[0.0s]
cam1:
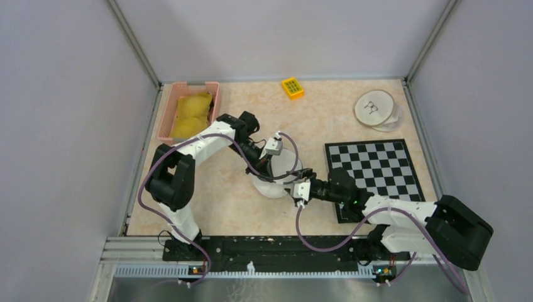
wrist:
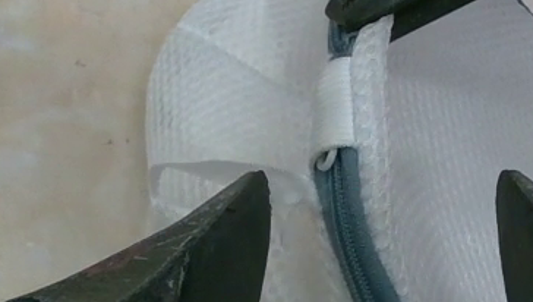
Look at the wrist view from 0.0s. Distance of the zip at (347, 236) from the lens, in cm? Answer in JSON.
{"value_cm": 14.3}
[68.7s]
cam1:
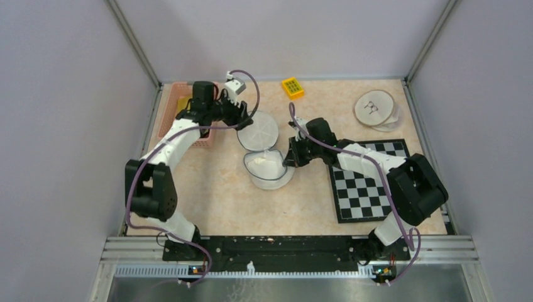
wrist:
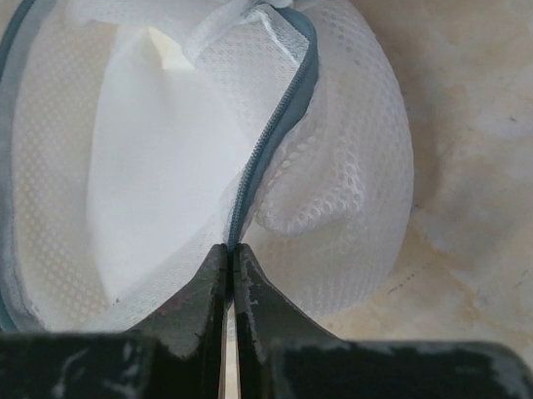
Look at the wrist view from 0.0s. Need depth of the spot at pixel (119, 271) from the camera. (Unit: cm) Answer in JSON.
{"value_cm": 9.6}
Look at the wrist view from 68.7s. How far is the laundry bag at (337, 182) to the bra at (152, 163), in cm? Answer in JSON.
{"value_cm": 9.6}
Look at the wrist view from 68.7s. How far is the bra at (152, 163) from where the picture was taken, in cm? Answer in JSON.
{"value_cm": 19.8}
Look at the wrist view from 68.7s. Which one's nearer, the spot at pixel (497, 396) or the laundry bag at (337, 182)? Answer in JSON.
{"value": "spot at pixel (497, 396)"}
